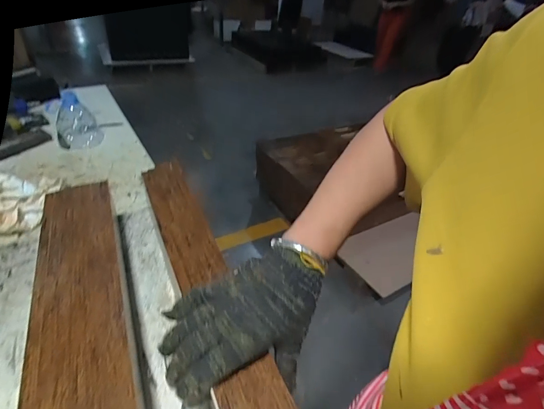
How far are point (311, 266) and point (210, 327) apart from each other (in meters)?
0.109

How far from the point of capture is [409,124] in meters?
0.314

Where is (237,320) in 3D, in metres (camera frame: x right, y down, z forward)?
(-0.032, 0.106, 0.305)

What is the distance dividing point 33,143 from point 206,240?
66.1cm

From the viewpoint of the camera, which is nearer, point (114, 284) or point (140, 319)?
point (114, 284)

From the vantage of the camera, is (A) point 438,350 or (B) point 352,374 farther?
(B) point 352,374

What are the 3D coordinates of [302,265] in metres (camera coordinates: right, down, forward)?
(0.030, 0.058, 0.322)

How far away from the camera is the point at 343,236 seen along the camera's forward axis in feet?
1.113

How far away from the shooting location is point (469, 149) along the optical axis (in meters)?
0.217

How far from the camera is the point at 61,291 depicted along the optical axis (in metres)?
0.364

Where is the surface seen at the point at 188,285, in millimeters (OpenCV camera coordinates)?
(-96, 92, 383)

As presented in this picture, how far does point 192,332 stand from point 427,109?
11.64 inches

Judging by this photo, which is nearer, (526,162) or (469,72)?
(526,162)

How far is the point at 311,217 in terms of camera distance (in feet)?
1.131

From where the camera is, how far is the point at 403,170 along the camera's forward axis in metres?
0.356

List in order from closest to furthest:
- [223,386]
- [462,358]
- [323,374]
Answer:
[462,358] → [223,386] → [323,374]

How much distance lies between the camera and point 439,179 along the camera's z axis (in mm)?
238

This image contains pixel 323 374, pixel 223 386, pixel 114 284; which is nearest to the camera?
pixel 223 386

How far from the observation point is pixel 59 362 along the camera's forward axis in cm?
30.2

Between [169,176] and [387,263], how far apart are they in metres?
1.320

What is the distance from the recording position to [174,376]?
297 mm

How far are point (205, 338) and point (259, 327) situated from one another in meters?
0.050

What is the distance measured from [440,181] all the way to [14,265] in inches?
23.07
